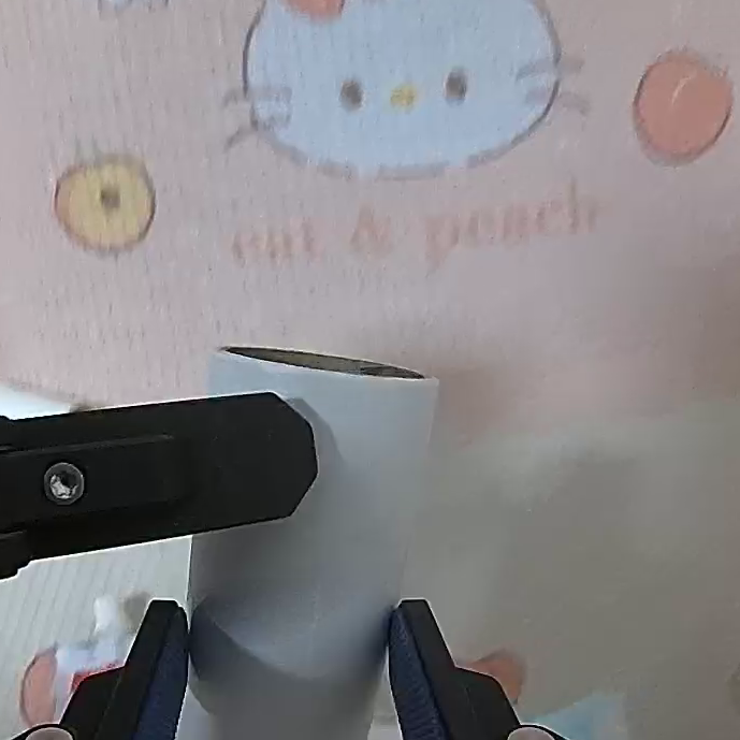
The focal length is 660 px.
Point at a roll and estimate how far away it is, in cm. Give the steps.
Location: (291, 603)
Edges: (189, 585), (390, 611)
Apparent span = √((390 - 189)² + (611 - 585)²) = 203 px
True span ≈ 3.7 cm
Distance = focal length × true span / apparent span = 660 × 3.7 / 203 = 12.0 cm
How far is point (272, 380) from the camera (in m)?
0.10
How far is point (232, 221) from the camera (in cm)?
39.7
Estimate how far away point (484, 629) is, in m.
0.34
